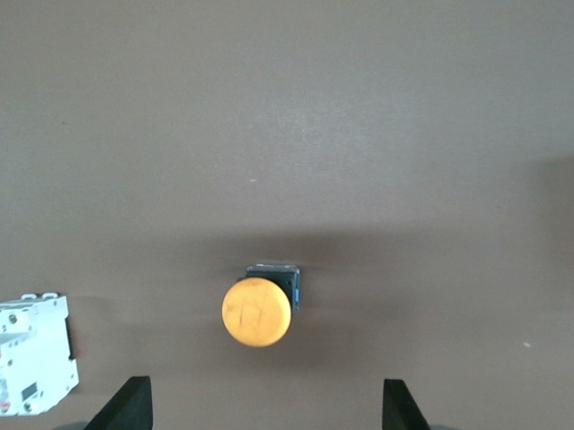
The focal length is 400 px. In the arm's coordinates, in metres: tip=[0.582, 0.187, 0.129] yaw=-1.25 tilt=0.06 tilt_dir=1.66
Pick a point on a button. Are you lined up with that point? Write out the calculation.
Button: pixel (256, 313)
Spot straight below the gripper: (283, 341)
Offset right in the image ≈ -0.015 m
Offset up in the image ≈ 0.016 m
Image right, in the arm's axes = (cos(yaw), sin(yaw)) = (cos(-1.25), sin(-1.25)) = (0.315, -0.949)
Image up, in the arm's axes = (-sin(yaw), cos(yaw)) = (0.949, 0.315)
Move = offset right · image right + offset up · image up = -0.015 · (0.315, -0.949) + 0.016 · (0.949, 0.315) = (0.010, 0.019) m
New position = tip + move = (0.582, 0.187) + (0.010, 0.019) = (0.592, 0.206) m
Distance to move = √(0.010² + 0.019²) = 0.021 m
Lined up (within 0.02 m)? 0.021 ≥ 0.02, so no
